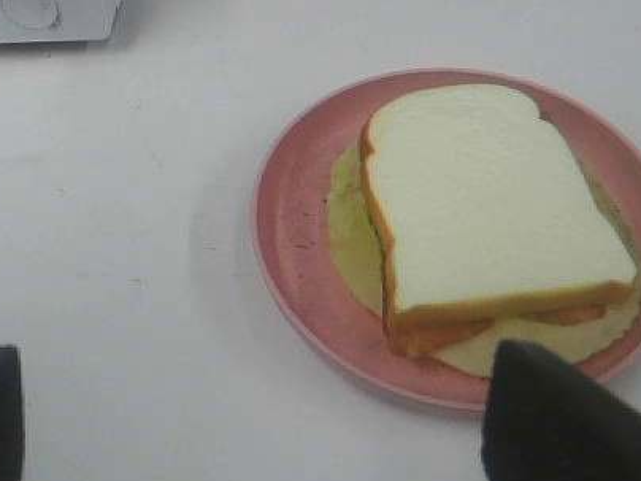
1. Tell me if the surface at 522,418 is farther away than the sandwich seen at 489,213.
no
2. Check: the round pink plate seen at 284,227 nearer than 300 mm to camera?
no
3. Tell me if the surface at 121,308 is nearer to the camera than 700 mm.
yes
